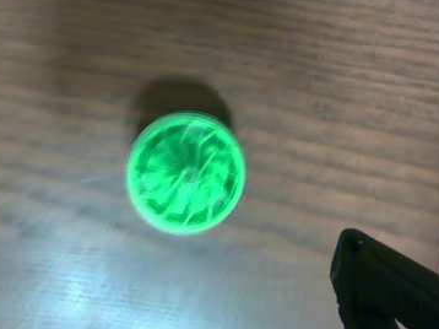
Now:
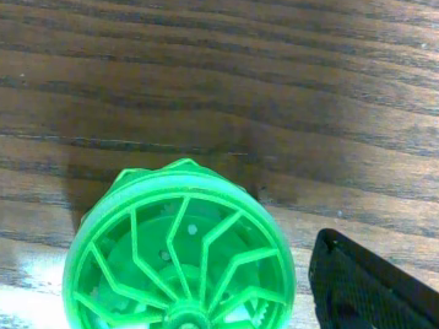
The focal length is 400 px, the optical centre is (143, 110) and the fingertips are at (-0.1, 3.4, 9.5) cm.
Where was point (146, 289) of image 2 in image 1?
[169, 168]
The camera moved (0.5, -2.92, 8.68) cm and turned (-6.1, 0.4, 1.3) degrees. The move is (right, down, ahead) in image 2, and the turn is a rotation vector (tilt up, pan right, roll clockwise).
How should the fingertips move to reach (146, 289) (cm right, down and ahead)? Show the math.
Same point in image 1: (169, 168)
Lens distortion: small
Corrected for the turn = (169, 168) rotated by (6.1, -0.4, -1.3) degrees = (167, 124)
Parallax in y = 124 - 289 = -165 px
Pixels from centre = 124 - 110 = 14 px
Depth = (focal length · move down - pixels from centre · move ahead) / parallax = (400 · (-2.92) - 14 · 8.68) / (-165) = (-1168 - 121.52) / (-165) = -1289.52 / (-165) = 7.8 cm
Right of the camera = (x - centre x) · depth / focal length = (146 - 143) · 7.8 / 400 = 0.1 cm
Down from the camera = (y - centre y) · depth / focal length = (289 - 110) · 7.8 / 400 = 3.5 cm
Offset = (right, down, depth) - fingertips = (0.1, 3.5, 7.8) - (-0.1, 3.4, 9.5) = (0.2, 0.1, -1.7) cm
Would the fingertips close on that exact spot? yes
